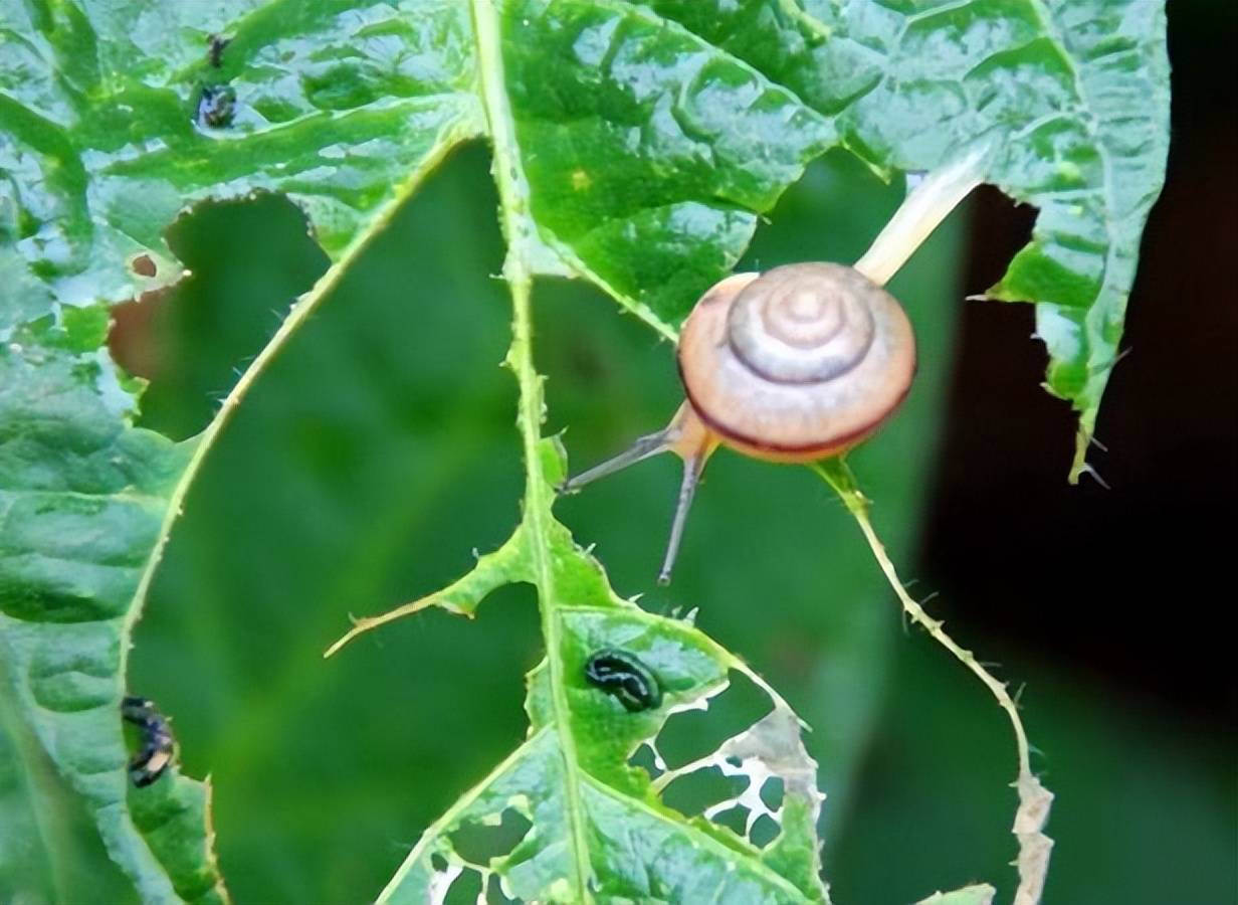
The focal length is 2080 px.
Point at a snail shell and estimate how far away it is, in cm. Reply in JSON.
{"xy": [798, 359], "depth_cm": 15.0}
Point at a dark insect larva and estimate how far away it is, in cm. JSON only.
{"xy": [150, 740], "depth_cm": 13.8}
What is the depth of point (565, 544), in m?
0.137
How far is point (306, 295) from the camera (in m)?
0.139
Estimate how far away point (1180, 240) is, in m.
0.186
